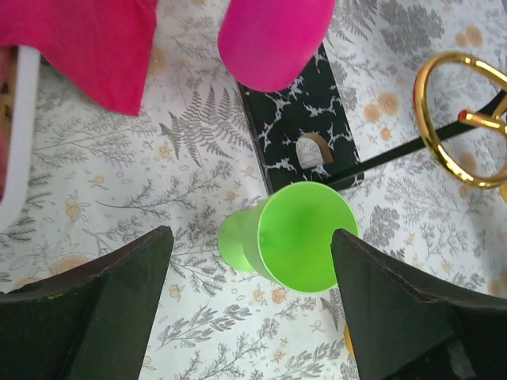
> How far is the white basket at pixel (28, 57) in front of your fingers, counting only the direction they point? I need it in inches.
6.2 inches
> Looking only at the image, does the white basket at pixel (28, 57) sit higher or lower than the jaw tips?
higher
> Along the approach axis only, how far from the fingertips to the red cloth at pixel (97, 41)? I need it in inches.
9.6 inches
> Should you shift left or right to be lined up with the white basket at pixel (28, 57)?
left
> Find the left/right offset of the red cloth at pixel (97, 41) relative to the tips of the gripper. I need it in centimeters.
left: 16.0 centimeters
